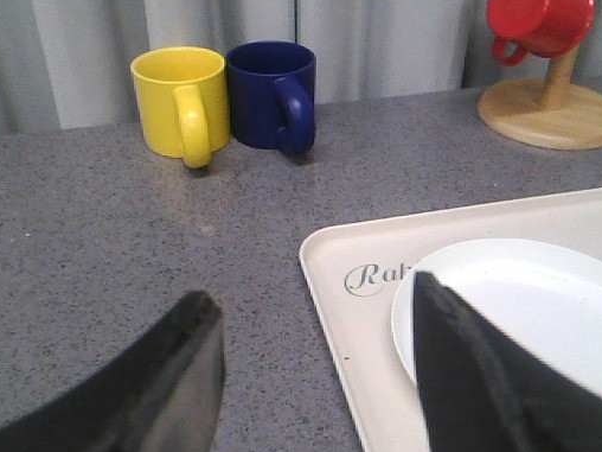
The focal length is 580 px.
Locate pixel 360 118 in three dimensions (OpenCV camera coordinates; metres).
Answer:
(0.066, -0.119, 0.635)

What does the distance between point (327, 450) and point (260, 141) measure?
330 mm

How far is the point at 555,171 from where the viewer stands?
543mm

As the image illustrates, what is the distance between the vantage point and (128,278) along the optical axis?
17.31 inches

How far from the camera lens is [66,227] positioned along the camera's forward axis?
1.604 ft

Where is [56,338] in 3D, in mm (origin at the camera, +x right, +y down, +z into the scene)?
(-161, 74, 394)

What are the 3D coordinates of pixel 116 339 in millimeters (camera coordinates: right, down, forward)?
(-121, 75, 393)

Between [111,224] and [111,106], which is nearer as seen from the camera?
[111,224]

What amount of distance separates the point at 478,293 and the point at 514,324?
3.4 centimetres

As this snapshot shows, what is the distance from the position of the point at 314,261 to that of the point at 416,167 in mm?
168

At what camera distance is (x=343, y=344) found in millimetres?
383

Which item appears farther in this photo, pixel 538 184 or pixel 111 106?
pixel 111 106

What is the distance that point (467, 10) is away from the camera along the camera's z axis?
2.056ft

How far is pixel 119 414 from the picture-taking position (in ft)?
0.247

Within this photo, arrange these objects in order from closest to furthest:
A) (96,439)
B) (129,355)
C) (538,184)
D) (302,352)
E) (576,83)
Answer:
(96,439) → (129,355) → (302,352) → (538,184) → (576,83)

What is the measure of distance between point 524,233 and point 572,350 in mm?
119

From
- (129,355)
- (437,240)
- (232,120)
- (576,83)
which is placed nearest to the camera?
(129,355)

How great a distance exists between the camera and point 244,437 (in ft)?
1.099

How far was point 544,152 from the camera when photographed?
57.1 centimetres

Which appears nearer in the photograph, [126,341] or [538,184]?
[126,341]

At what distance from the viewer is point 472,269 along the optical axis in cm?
42.6

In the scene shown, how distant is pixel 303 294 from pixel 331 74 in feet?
1.023

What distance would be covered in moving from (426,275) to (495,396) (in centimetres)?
4.5
